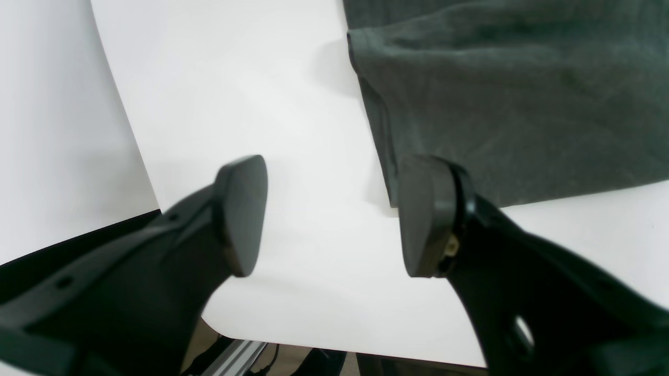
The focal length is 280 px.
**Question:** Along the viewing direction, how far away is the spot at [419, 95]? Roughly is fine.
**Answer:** approx. 7 in

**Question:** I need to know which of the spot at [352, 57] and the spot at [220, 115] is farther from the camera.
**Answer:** the spot at [220, 115]

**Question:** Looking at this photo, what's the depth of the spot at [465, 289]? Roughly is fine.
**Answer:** approx. 3 in

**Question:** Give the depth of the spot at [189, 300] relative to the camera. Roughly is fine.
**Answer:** approx. 3 in

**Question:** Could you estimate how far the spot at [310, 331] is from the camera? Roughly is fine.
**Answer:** approx. 11 in

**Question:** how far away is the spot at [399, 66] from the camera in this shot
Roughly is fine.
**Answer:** approx. 7 in

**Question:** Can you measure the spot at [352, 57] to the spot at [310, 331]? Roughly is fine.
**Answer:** approx. 10 in

